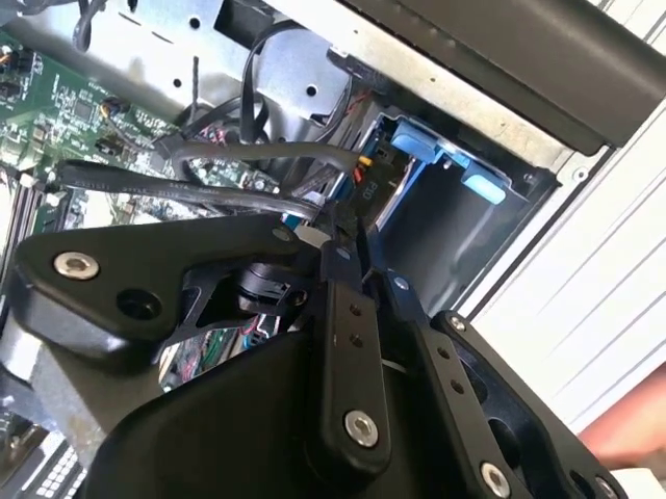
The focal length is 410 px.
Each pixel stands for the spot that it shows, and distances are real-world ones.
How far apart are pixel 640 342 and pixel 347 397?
413 mm

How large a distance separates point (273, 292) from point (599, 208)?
30.8 centimetres

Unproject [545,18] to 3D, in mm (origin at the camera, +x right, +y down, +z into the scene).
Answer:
(65, -70, 123)

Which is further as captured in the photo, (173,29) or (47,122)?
(47,122)

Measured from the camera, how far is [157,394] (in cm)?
6.8

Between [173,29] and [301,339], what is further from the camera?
[173,29]

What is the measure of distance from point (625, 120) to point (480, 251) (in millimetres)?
73

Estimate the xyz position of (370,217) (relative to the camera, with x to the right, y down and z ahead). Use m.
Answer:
(0.015, -0.012, 0.161)

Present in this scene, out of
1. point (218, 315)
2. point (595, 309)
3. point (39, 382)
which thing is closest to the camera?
point (39, 382)

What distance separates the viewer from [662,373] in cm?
50.7

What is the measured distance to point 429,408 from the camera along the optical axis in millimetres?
78

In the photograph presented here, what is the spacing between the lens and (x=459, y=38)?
0.409ft

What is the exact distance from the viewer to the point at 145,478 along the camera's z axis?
5.1 cm

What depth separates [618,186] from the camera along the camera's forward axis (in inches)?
12.14

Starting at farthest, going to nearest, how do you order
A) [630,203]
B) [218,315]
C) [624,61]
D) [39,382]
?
[630,203]
[624,61]
[218,315]
[39,382]

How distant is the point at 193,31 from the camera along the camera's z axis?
19.2 cm

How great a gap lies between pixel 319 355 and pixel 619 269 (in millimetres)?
353

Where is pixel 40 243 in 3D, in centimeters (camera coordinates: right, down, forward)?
(-5.1, -0.1, 7.1)

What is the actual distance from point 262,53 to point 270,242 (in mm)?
127

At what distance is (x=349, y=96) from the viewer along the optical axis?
19.9cm

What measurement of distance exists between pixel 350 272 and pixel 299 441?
0.054 metres

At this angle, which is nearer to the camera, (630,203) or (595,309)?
(630,203)

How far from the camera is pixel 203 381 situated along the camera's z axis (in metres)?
0.069
